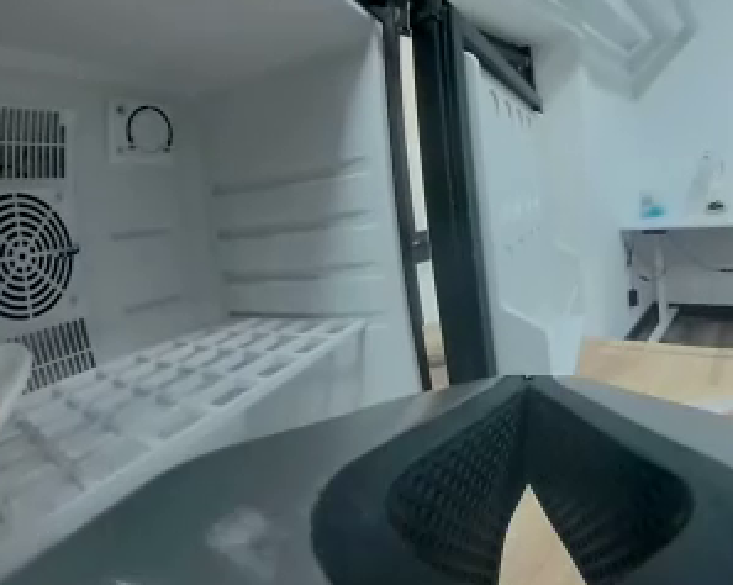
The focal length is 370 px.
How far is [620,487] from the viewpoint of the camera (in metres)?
0.07

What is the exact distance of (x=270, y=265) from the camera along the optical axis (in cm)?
35.5

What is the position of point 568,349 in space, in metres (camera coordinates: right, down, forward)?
(0.278, 0.094, 0.487)

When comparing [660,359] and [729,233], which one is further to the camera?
[729,233]

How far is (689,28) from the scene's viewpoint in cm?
129.1

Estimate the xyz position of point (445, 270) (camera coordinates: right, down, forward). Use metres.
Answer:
(0.060, -0.016, 0.292)

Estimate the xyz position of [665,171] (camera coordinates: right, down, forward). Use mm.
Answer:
(1886, -723, 1782)

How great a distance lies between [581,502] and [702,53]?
107.80 inches

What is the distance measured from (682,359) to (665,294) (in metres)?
1.98

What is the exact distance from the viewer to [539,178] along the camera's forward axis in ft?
1.75

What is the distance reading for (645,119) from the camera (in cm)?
178.9

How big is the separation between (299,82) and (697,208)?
2.51 metres

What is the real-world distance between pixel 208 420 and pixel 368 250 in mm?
164

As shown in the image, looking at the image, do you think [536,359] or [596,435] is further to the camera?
[536,359]

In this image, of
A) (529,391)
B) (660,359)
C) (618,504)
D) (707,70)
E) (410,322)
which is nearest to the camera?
(618,504)

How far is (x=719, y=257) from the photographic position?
1.57 m

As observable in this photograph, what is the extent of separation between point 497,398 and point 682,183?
259.3cm

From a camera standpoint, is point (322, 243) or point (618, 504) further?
point (322, 243)

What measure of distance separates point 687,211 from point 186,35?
2613 mm

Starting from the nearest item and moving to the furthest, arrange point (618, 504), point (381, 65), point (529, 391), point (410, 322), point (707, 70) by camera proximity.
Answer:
point (618, 504)
point (529, 391)
point (381, 65)
point (410, 322)
point (707, 70)

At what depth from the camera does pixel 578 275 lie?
21.82 inches

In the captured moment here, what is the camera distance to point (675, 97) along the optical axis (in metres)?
1.57

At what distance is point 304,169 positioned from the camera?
1.016 feet
